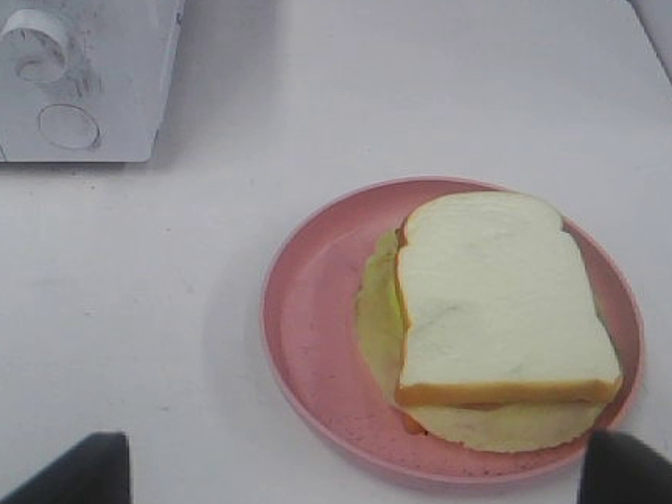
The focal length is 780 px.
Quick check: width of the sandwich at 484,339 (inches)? 5.0 inches
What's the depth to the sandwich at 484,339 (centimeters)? 39.5 centimeters
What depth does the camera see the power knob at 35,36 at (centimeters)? 41.7 centimeters
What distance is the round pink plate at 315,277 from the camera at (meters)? 0.474 meters
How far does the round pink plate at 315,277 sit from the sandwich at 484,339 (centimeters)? 12.5 centimeters
